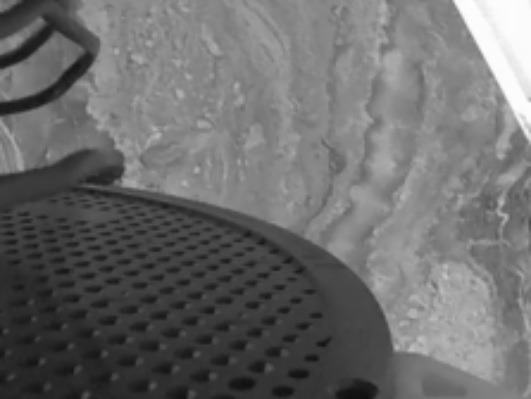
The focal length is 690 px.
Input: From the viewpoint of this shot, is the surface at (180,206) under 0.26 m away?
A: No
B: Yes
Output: B
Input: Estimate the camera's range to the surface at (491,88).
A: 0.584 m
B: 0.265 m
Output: B
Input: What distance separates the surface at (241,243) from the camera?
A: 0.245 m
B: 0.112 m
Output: B
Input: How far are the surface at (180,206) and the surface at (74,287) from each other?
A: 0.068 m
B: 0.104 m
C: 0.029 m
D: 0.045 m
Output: C
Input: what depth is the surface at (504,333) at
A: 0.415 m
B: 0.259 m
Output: B
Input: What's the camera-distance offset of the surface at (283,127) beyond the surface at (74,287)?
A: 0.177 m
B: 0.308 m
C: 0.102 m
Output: A
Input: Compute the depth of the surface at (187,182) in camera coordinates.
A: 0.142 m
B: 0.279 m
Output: B
